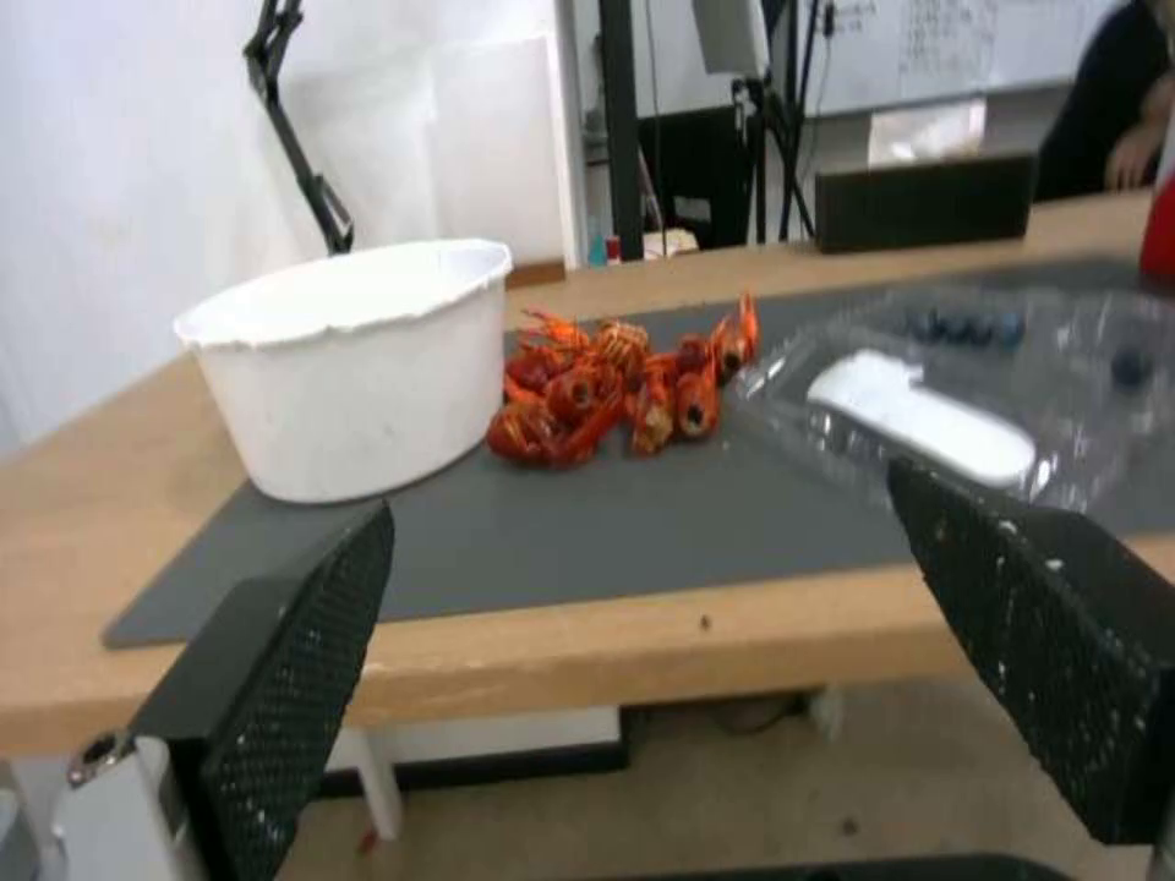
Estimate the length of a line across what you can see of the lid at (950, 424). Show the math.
Physical size ≈ 11.8 cm
Opposite edges: (830, 368), (1034, 464)
Size in the image = √((1034 - 830)² + (464 - 368)²) = 225 px
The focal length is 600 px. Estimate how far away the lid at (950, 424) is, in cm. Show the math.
Depth = focal length × physical size / size in the image = 600 × 11.8 / 225 = 31.5 cm
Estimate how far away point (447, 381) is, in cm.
37.0
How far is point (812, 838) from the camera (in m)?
1.01
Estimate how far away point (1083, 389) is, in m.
0.34
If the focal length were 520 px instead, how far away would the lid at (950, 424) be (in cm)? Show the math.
Depth = focal length × physical size / size in the image = 520 × 11.8 / 225 = 27.3 cm
